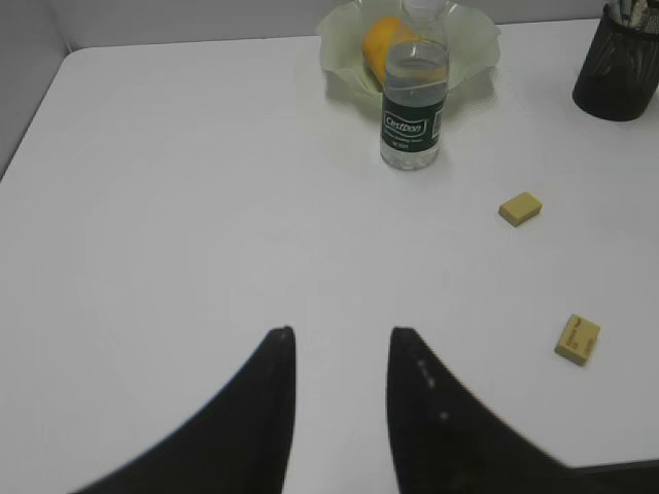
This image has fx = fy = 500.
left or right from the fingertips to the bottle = right
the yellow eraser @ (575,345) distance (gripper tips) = 30.3 cm
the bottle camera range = 42.7 cm
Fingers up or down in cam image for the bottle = up
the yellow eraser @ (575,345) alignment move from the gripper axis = right: 17.1 cm, down: 13.6 cm
